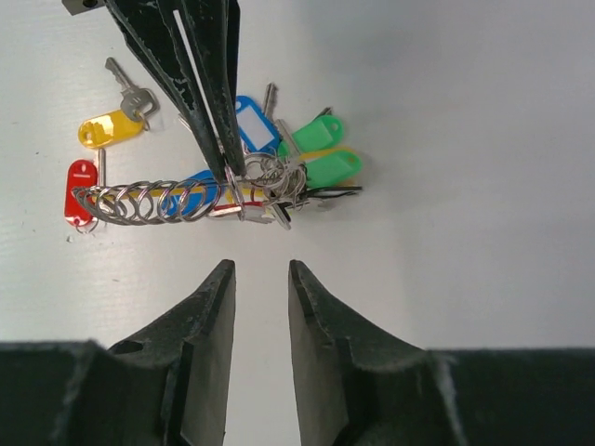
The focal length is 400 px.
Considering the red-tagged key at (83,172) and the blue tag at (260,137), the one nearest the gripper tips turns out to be the blue tag.
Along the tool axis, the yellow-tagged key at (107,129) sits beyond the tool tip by 153mm.
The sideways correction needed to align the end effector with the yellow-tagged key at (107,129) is 111mm left.
